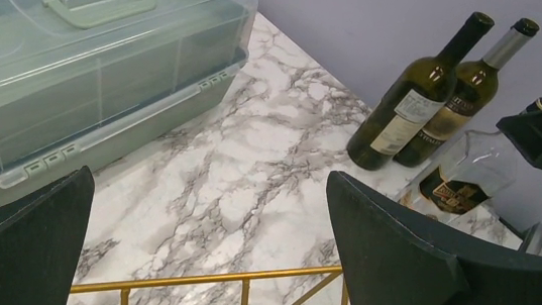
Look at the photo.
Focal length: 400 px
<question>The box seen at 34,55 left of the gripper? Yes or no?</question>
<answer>Yes.</answer>
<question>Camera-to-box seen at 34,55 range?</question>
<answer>36.1 centimetres.</answer>
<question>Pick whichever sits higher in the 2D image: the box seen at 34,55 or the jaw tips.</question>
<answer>The box seen at 34,55.</answer>
